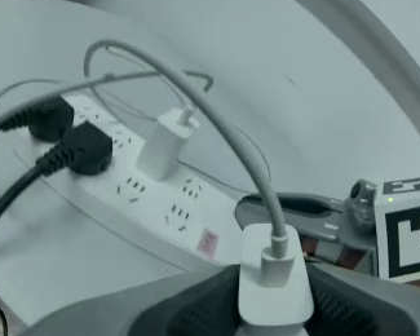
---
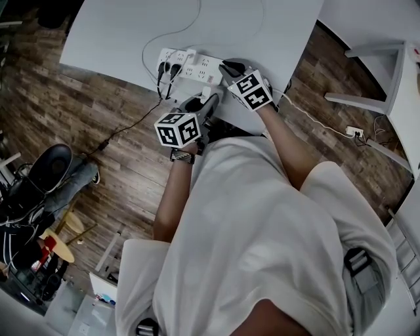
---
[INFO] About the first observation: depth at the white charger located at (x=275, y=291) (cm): 7.6
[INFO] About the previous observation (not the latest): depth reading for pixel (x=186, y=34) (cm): 106.0
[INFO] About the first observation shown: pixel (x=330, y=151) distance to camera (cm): 95.7
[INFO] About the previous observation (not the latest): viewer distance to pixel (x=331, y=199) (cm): 18.9
